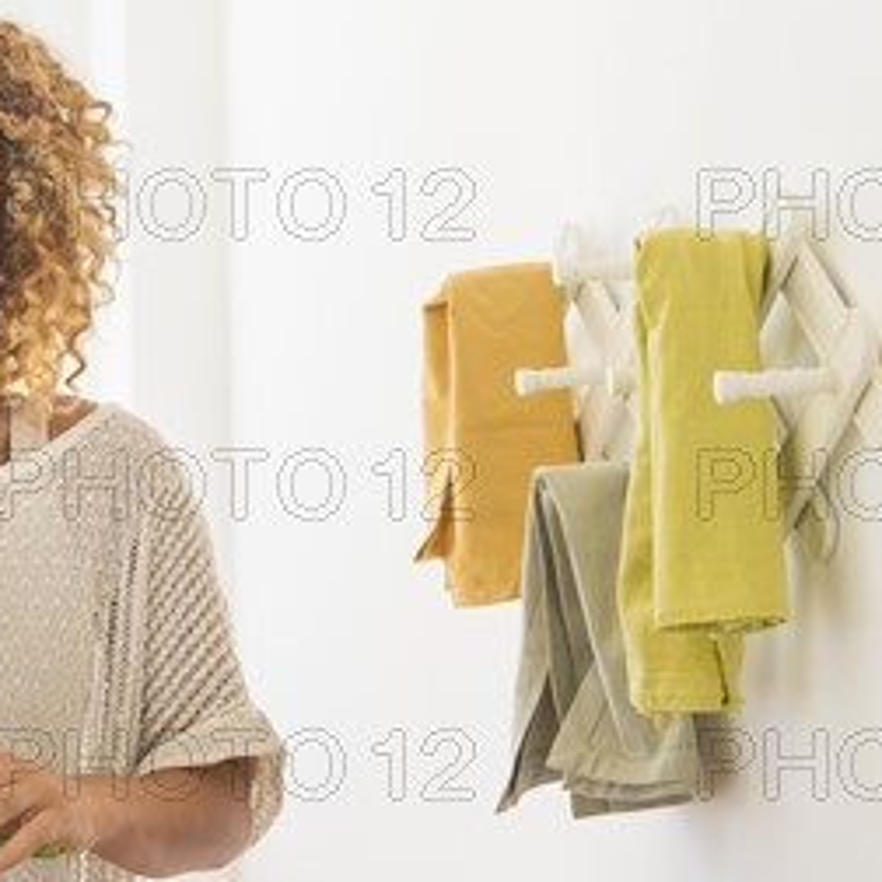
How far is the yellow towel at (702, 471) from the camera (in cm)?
142.1
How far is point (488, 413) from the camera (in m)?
1.782
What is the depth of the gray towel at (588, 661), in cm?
159.7
